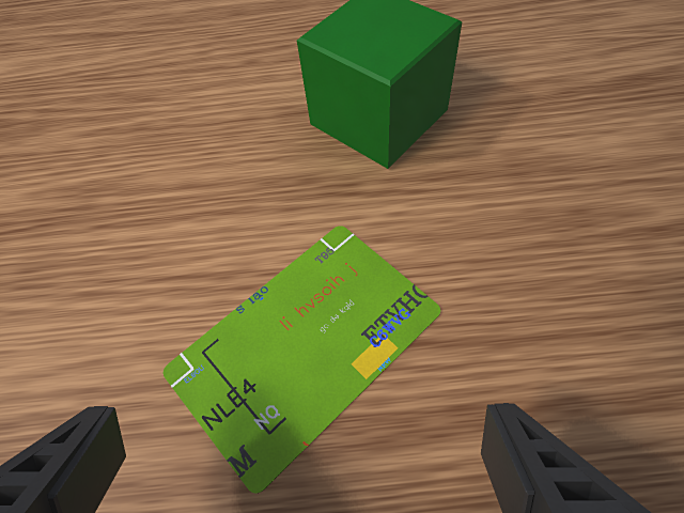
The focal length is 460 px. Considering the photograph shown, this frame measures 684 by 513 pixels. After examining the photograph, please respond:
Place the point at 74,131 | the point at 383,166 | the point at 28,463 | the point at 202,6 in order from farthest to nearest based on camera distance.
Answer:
1. the point at 202,6
2. the point at 74,131
3. the point at 383,166
4. the point at 28,463

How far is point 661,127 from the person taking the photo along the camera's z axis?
20.3cm

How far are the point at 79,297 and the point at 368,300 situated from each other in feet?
0.363

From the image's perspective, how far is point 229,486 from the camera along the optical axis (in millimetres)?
141

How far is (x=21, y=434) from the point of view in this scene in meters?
0.153

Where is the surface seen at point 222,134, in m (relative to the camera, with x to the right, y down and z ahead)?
(-0.056, -0.058, 0.219)

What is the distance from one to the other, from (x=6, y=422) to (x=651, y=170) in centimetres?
25.9

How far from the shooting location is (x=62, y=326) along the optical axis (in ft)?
0.565

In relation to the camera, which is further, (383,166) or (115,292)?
(383,166)

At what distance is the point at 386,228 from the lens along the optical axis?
7.29 inches

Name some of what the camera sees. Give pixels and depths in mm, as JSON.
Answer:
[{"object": "cube", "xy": [378, 74], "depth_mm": 164}, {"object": "card", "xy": [298, 354], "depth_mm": 160}]

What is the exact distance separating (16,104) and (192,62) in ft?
0.303

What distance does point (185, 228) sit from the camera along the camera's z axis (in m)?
0.192

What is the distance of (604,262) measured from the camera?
0.171m

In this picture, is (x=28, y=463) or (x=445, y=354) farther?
(x=445, y=354)

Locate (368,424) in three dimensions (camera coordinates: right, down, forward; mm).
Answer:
(8, 53, 147)

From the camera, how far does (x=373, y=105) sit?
17.6cm
